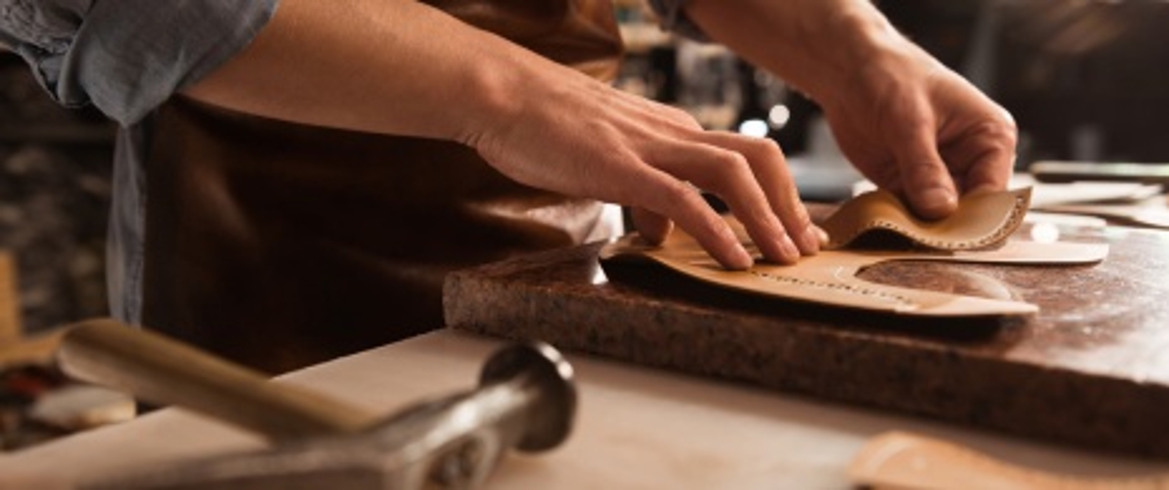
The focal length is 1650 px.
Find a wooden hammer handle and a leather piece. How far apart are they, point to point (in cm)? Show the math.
Wooden hammer handle: at (199, 383), depth: about 69.4 cm
Leather piece: at (848, 262), depth: about 95.5 cm
Gap across the image: about 31.8 cm
Depth gap = 95.5 - 69.4 = 26.1 cm
Total distance = sqrt(gap across the image^2 + depth gap^2) = sqrt(31.8^2 + 26.1^2) = 41.1 cm
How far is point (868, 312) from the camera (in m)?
0.820
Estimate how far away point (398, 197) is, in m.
1.131
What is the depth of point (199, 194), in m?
1.125
